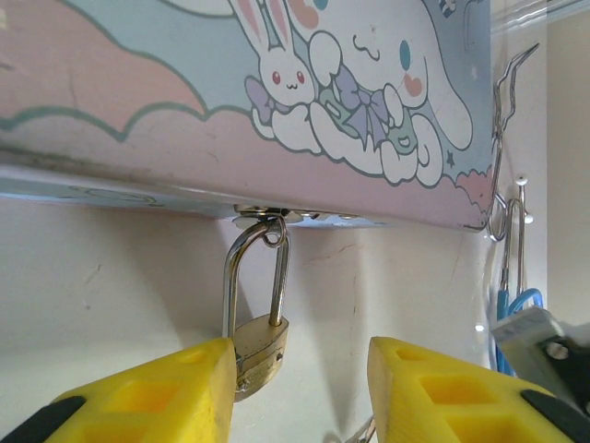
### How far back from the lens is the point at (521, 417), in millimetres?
56 mm.

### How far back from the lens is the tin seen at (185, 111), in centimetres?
5.3 cm.

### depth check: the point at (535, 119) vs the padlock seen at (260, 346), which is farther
The point at (535, 119).

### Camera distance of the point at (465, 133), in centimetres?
12.7 cm.

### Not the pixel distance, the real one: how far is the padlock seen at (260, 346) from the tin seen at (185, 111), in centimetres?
9.5 cm.

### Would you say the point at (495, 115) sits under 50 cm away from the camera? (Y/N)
Y.

